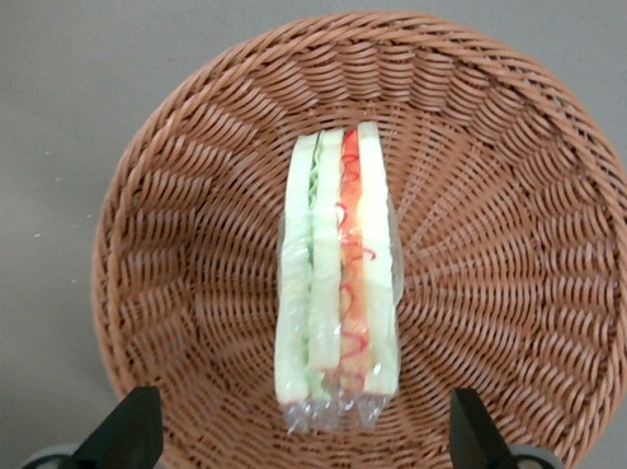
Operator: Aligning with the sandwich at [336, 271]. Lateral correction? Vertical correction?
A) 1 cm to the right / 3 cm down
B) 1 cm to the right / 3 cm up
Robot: B) 1 cm to the right / 3 cm up
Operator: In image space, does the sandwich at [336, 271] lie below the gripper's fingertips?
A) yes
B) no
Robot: B) no
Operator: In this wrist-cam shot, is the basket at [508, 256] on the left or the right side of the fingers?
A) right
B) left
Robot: A) right
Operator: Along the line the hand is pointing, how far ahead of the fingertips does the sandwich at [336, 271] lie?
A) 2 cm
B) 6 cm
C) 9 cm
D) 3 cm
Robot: B) 6 cm
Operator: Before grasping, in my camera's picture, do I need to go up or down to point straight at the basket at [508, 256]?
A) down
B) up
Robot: B) up
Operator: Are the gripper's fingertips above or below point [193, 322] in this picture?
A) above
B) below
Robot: B) below
